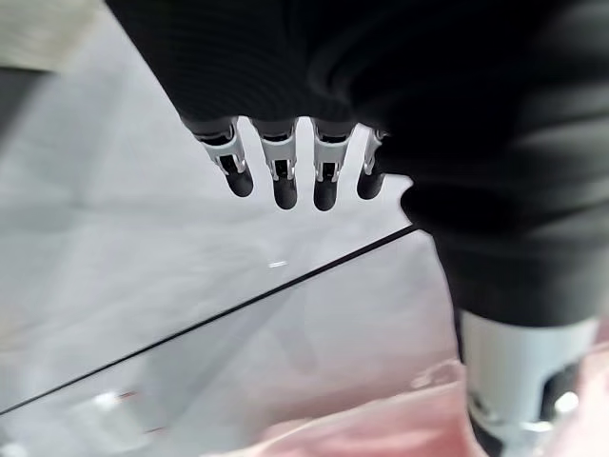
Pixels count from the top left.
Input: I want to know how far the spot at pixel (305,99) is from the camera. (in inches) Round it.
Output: The spot at pixel (305,99) sits about 3in away.
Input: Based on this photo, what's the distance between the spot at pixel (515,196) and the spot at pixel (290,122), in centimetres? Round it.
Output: Best guess: 9cm.
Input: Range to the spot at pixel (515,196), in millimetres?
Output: 53mm.
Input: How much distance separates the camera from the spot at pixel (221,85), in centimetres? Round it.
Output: It's 8cm away.
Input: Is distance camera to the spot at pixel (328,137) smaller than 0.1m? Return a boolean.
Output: false
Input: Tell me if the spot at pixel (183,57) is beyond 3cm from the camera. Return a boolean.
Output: true
